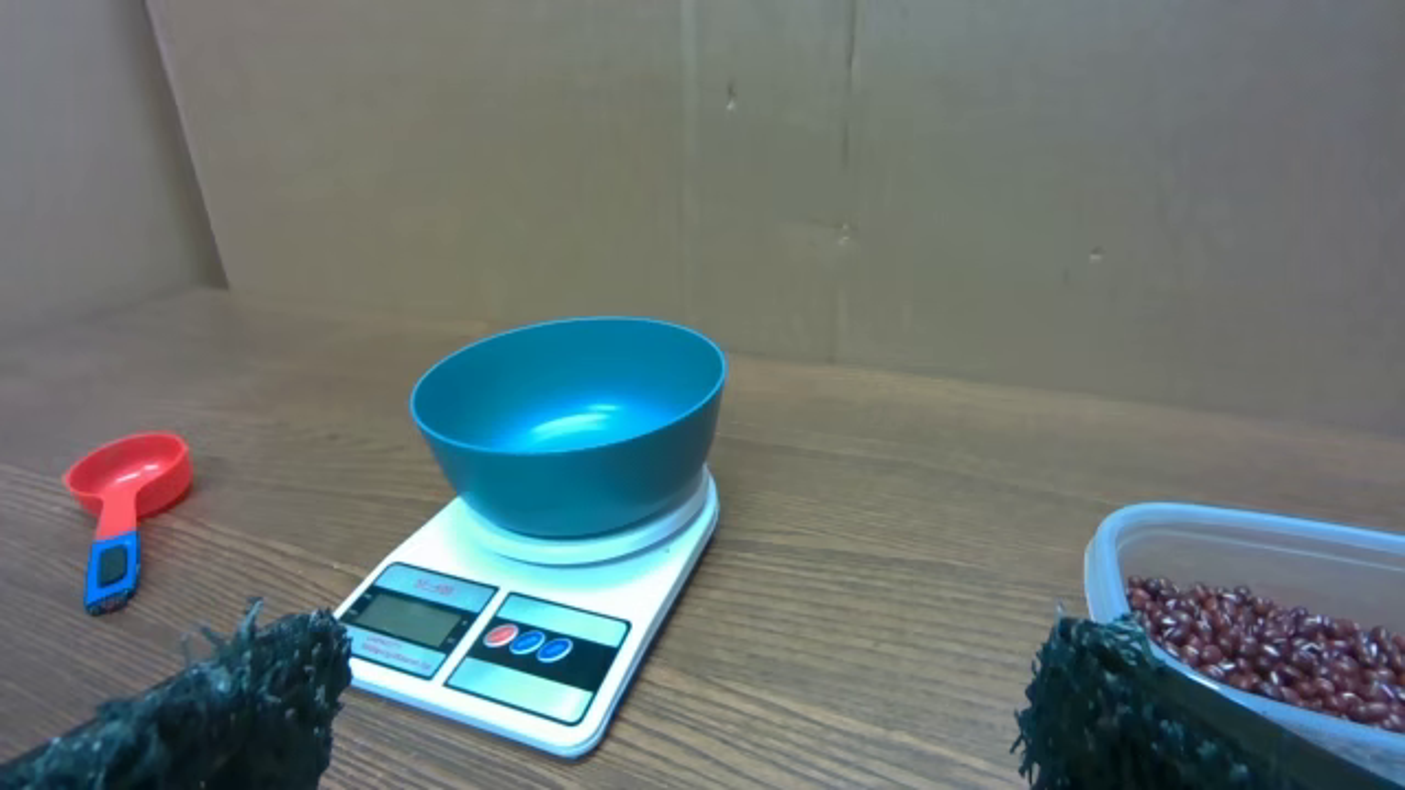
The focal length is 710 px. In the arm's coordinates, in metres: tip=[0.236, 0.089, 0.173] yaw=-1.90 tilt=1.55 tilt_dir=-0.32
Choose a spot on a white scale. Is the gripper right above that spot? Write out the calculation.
White scale: at (506, 622)
Going straight down, the gripper lands: below the picture
Error right in the picture: about -0.098 m
Error up in the picture: about 0.182 m
Picture right, in the arm's axes = (cos(yaw), sin(yaw)) = (cos(-1.90), sin(-1.90)) = (-0.323, -0.946)
Picture up, in the arm's axes = (-sin(yaw), cos(yaw)) = (0.946, -0.323)
Move = error right * picture right + error up * picture up = -0.098 * (-0.323, -0.946) + 0.182 * (0.946, -0.323) = (0.204, 0.034) m
Target = tip + move = (0.236, 0.089) + (0.204, 0.034) = (0.440, 0.123) m
Distance to move = sqrt(0.204^2 + 0.034^2) = 0.207 m
Lined up (within 0.02 m)? 0.207 >= 0.02, so no
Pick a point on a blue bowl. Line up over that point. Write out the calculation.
Blue bowl: at (563, 409)
Going straight down, the gripper lands: below the picture
Error right in the picture: about -0.096 m
Error up in the picture: about 0.341 m
Picture right, in the arm's axes = (cos(yaw), sin(yaw)) = (cos(-1.90), sin(-1.90)) = (-0.323, -0.946)
Picture up, in the arm's axes = (-sin(yaw), cos(yaw)) = (0.946, -0.323)
Move = error right * picture right + error up * picture up = -0.096 * (-0.323, -0.946) + 0.341 * (0.946, -0.323) = (0.354, -0.019) m
Target = tip + move = (0.236, 0.089) + (0.354, -0.019) = (0.590, 0.070) m
Distance to move = sqrt(0.354^2 + (-0.019)^2) = 0.355 m
Lined up before moving (within 0.02 m)? 0.355 >= 0.02, so no
